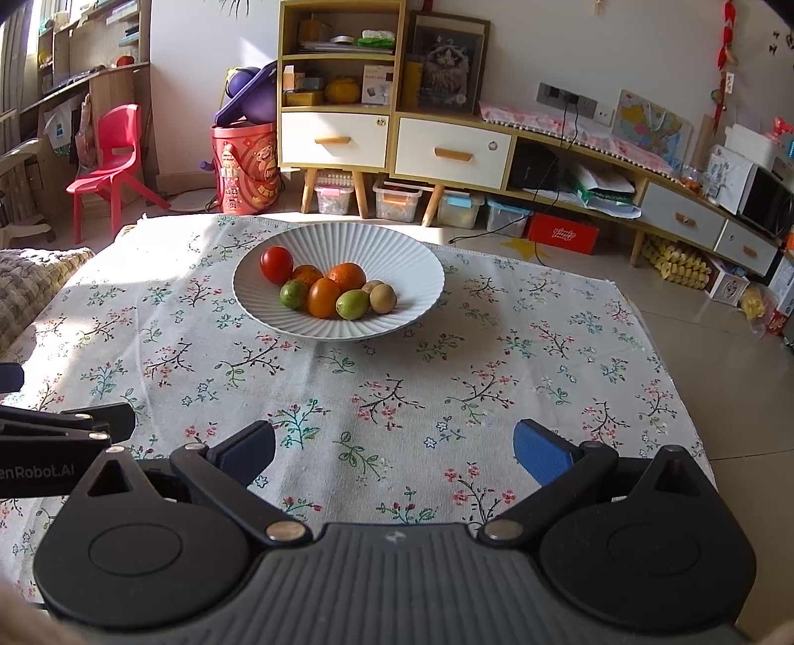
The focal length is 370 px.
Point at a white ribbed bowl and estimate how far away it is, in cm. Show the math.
Position in the image: (417, 278)
Endpoints: (232, 278), (444, 284)
Span in pixels = √((444 − 232)² + (284 − 278)²) = 212 px
Physical span ≈ 20.5 cm
Depth = focal length × physical span ÷ span in pixels = 370 × 20.5 ÷ 212 = 35.8 cm
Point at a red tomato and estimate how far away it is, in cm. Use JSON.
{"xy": [277, 264], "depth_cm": 34.4}
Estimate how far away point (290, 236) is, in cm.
40.7
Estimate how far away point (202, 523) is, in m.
0.053
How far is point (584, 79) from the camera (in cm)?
101.5
